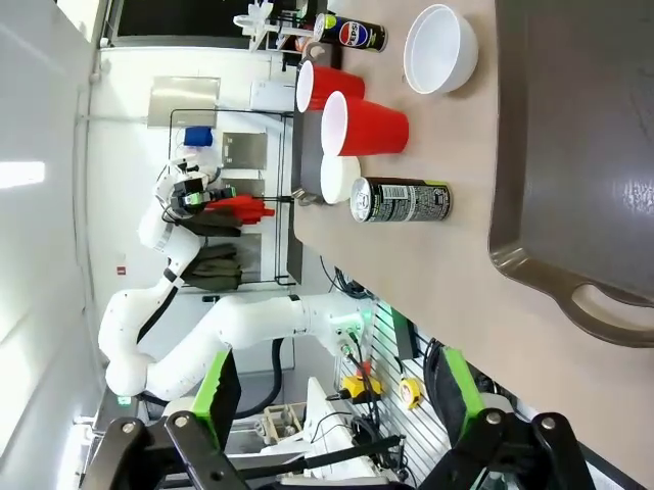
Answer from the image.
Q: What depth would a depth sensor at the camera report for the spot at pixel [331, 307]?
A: 0.987 m
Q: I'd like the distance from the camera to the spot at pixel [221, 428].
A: 0.104 m
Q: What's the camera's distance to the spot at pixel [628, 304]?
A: 0.215 m
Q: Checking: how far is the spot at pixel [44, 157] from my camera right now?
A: 2.536 m
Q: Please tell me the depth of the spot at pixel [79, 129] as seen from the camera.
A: 3.210 m
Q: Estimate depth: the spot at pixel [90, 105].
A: 3.349 m
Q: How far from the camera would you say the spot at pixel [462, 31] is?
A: 0.330 m
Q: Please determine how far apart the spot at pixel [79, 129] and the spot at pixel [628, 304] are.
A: 4.392 m
